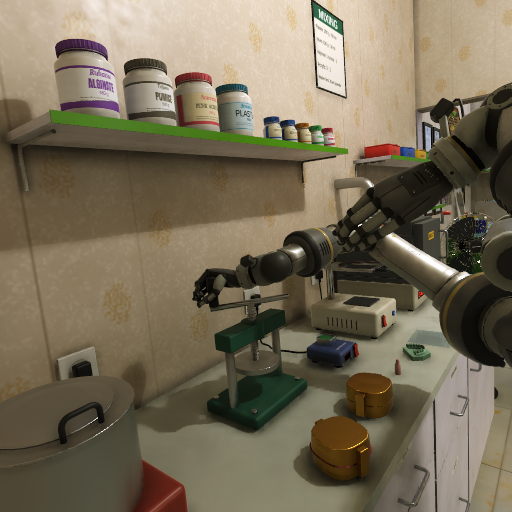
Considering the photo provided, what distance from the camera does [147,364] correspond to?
3.231 feet

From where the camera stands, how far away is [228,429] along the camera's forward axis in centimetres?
83.7

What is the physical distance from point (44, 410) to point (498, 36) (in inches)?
122.52

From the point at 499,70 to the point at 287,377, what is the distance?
8.483 feet

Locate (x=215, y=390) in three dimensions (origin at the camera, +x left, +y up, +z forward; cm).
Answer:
(11.1, -36.8, 102.0)

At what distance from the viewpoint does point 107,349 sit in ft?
2.938

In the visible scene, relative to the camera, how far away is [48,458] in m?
0.437

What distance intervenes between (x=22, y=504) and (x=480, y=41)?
3.188 metres

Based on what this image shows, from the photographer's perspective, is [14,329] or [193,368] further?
[193,368]

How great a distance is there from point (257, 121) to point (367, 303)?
2.488 feet

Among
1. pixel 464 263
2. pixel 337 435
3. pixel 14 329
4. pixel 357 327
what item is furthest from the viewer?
pixel 464 263

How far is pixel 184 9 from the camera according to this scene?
3.468 ft

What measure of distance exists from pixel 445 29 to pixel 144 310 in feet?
9.320

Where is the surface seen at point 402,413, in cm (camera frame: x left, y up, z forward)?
(-33.0, -35.5, 84.0)

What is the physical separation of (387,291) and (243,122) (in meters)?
0.967

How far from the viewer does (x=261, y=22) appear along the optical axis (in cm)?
133.0

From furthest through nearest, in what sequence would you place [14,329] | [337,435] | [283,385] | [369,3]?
[369,3] > [283,385] > [14,329] > [337,435]

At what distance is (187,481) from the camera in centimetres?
68.9

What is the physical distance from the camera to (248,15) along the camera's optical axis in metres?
1.274

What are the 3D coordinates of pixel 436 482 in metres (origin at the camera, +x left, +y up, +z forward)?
(-0.517, -0.649, 1.068)

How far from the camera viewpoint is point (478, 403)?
164.8 cm

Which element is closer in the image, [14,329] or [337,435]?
[337,435]
